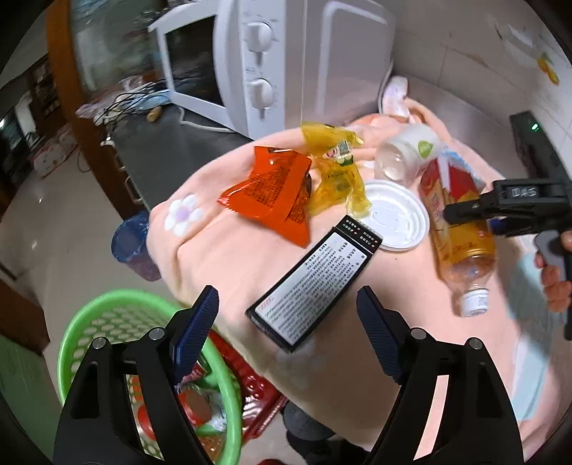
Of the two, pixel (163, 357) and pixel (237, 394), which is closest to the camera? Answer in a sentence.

Of pixel (237, 394) and pixel (163, 357), the one nearer the lens is pixel (163, 357).

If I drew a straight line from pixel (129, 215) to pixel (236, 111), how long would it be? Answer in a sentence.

Pixel (129, 215) and pixel (236, 111) are 959 millimetres apart.

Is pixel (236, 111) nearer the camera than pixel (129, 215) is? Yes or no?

Yes.

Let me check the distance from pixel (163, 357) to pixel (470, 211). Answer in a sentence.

In the real scene, pixel (163, 357) and pixel (470, 211) are separated by 228 millimetres, point to point.

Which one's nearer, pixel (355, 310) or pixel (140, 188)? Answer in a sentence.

Checking pixel (355, 310) against pixel (140, 188), the one with less depth is pixel (355, 310).

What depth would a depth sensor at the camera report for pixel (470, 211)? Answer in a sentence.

From the viewpoint of this photo, pixel (470, 211) is 142 millimetres away.

